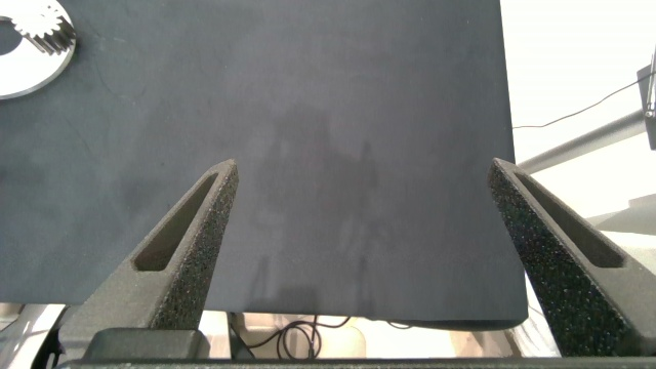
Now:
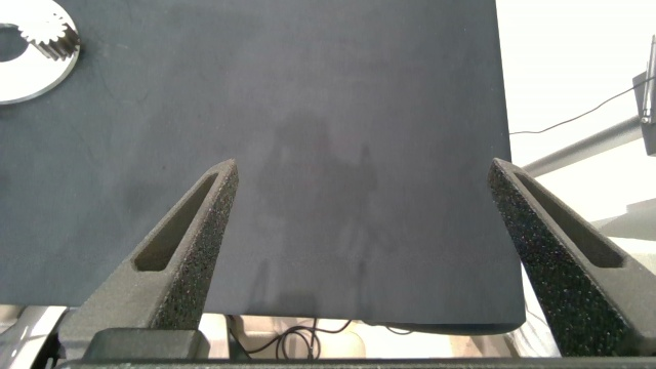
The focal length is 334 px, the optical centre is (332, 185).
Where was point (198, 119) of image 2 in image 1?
[196, 114]
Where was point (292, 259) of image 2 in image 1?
[293, 256]
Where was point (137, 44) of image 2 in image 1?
[134, 38]
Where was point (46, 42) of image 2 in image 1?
[41, 36]
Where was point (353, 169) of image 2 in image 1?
[354, 165]
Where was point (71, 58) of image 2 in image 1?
[66, 53]
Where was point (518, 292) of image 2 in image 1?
[520, 289]
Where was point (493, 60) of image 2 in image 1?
[496, 54]
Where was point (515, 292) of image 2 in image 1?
[516, 289]
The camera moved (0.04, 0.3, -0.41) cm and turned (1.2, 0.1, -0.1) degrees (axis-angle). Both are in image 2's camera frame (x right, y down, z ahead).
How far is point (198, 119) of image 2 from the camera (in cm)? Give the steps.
Same point in image 1: (196, 114)
Lens distortion: small
Without the rotation = (196, 114) rotated by (-1.2, -0.1, 0.1) degrees = (196, 121)
Parallax in x = 196 - 198 = -2 px, too small to triangulate
Depth by eye ≈ 36.9 cm
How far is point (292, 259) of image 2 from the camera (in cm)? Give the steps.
Same point in image 1: (293, 256)
Lens distortion: small
Without the rotation = (293, 256) rotated by (-1.2, -0.1, 0.1) degrees = (292, 263)
Parallax in y = 263 - 259 = 4 px, too small to triangulate
Depth by eye ≈ 34.4 cm
